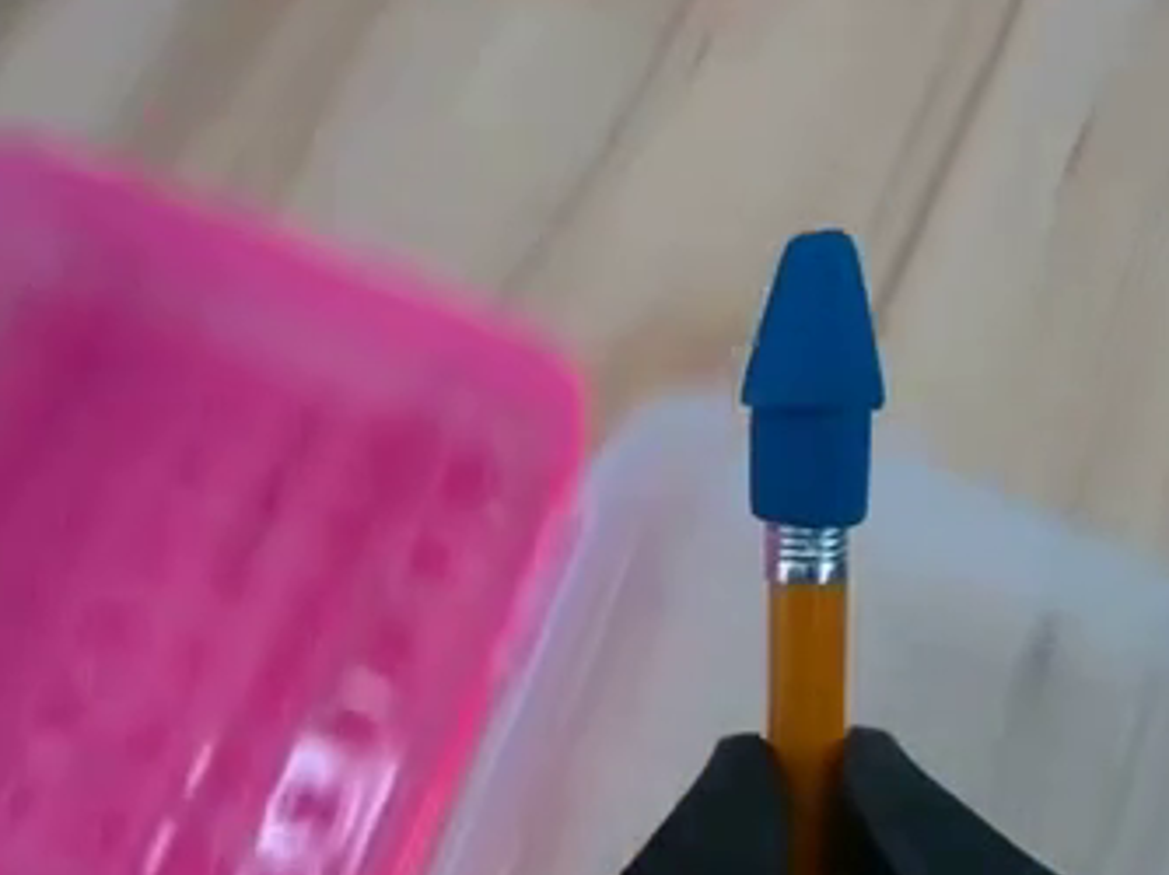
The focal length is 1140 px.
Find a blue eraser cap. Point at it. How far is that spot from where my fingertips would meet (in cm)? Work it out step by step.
Where the fingertips would meet: pixel (816, 793), depth: about 11.0 cm
Blue eraser cap: pixel (817, 362), depth: about 9.2 cm
Ahead = object depth - fingertip depth = 9.2 - 11.0 = -1.8 cm
Right of the fingertips: about -0.2 cm
Down from the fingertips: about -3.8 cm
Distance = sqrt(ahead^2 + right^2 + down^2) = sqrt((-1.8)^2 + (-0.2)^2 + (-3.8)^2) = 4.2 cm
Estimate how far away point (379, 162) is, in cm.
24.5
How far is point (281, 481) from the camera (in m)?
0.222
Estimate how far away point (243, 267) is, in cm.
23.4
